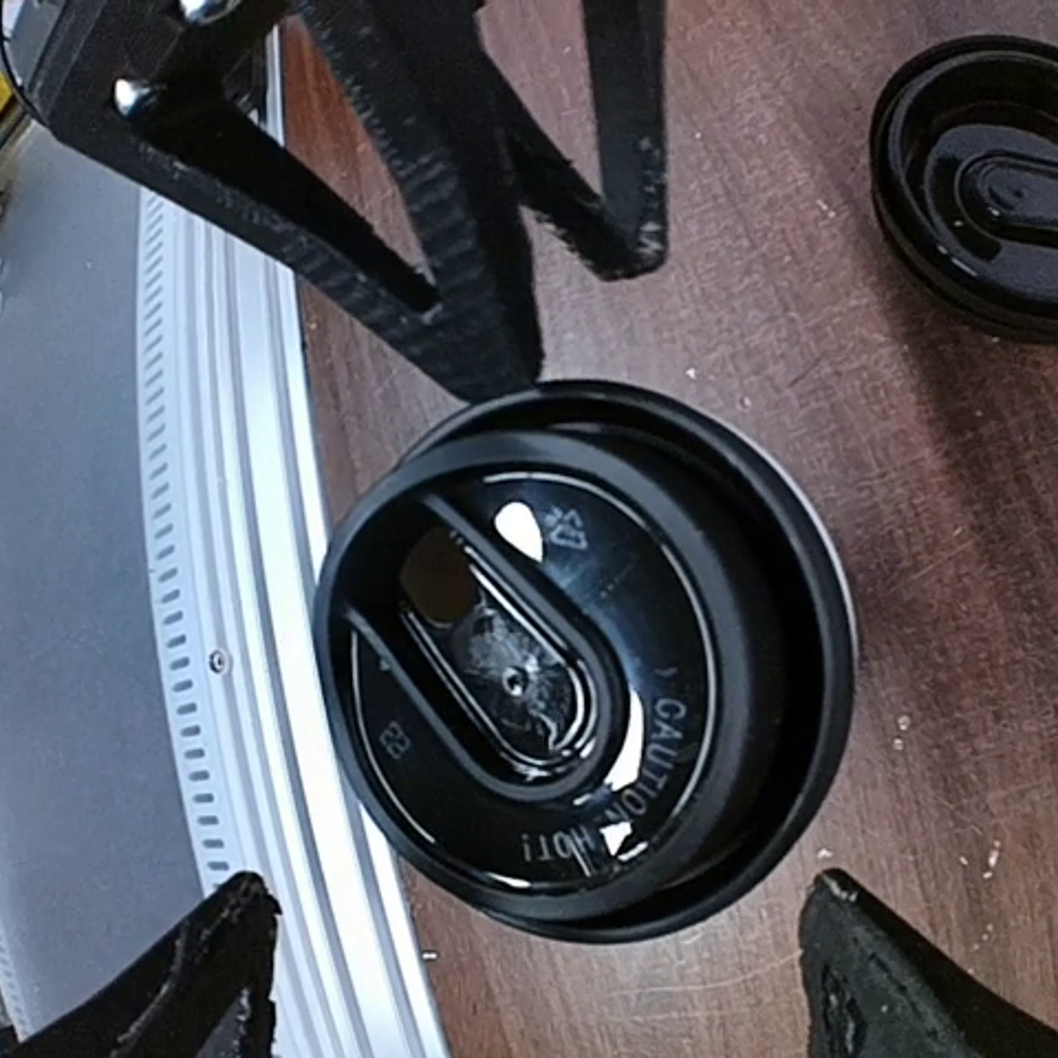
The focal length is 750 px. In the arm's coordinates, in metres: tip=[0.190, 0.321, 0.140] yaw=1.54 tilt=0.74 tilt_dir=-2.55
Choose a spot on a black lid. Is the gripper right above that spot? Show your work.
Black lid: at (1028, 186)
Where the gripper would land: (548, 917)
Offset right in the image ~ 0.102 m
Offset up in the image ~ 0.154 m
Image right, in the arm's axes = (cos(yaw), sin(yaw)) = (cos(1.54), sin(1.54)) = (0.031, 1.000)
Image up, in the arm's axes = (-sin(yaw), cos(yaw)) = (-1.000, 0.031)
Move = offset right * image right + offset up * image up = 0.102 * (0.031, 1.000) + 0.154 * (-1.000, 0.031) = (-0.151, 0.107) m
New position = tip + move = (0.190, 0.321) + (-0.151, 0.107) = (0.039, 0.428) m
Length of the move = sqrt((-0.151)**2 + 0.107**2) = 0.185 m
Lined up (within 0.02 m)? 0.185 >= 0.02, so no
